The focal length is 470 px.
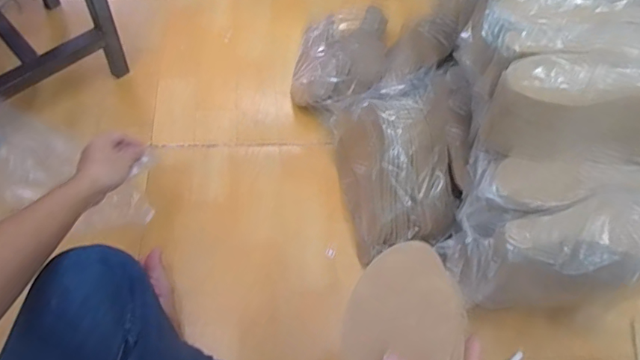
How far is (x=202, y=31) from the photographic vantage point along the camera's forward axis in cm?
98.0

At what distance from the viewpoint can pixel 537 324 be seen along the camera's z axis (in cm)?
76.0

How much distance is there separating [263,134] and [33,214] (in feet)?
1.591

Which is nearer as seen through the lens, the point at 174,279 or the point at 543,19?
the point at 543,19

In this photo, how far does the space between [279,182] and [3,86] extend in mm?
485

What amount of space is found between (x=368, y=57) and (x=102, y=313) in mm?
656

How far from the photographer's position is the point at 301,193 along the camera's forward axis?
84.1cm

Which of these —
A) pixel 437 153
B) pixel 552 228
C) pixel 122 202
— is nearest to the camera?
pixel 552 228

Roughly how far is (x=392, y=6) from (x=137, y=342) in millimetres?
882

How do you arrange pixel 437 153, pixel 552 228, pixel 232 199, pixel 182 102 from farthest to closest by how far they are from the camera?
pixel 182 102, pixel 232 199, pixel 437 153, pixel 552 228

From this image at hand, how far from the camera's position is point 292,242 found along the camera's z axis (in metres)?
0.795

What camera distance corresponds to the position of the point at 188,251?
744mm

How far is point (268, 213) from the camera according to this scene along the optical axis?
0.815 metres

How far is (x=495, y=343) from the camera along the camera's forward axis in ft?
2.473

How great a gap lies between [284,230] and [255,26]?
18.73 inches

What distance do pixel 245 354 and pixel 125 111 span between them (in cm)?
50.5

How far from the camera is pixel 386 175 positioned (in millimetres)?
728

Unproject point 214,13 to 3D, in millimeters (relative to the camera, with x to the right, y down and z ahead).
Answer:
(-236, -373, 1001)

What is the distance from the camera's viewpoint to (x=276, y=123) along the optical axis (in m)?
0.909

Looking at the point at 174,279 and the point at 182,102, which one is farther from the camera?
the point at 182,102

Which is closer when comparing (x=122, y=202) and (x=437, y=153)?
(x=122, y=202)

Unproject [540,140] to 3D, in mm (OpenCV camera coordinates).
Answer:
(281, -53, 620)

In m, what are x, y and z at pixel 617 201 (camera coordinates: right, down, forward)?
(0.361, 0.024, 0.605)
